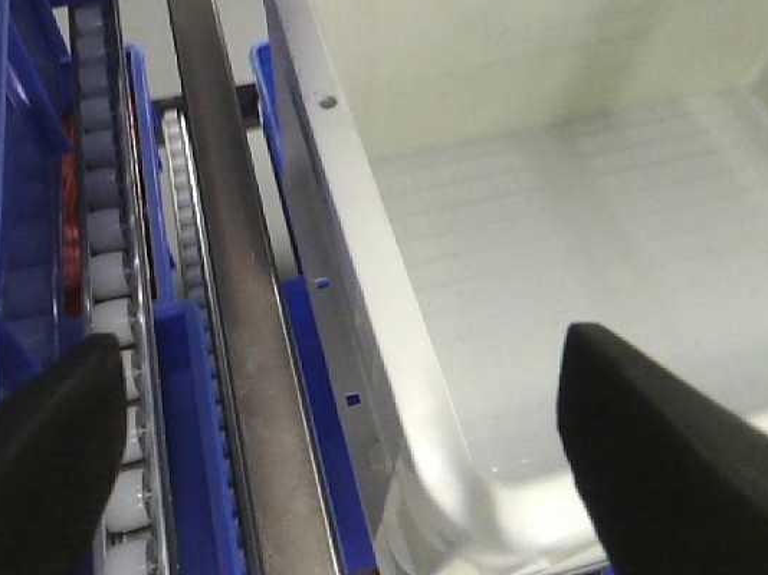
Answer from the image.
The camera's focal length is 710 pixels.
[INFO] the metal rail at x=285, y=518 alignment move from the tool axis: left 2.7 cm; down 22.3 cm
[INFO] the metal rail at x=285, y=518 approach depth from fingertips: 19.1 cm
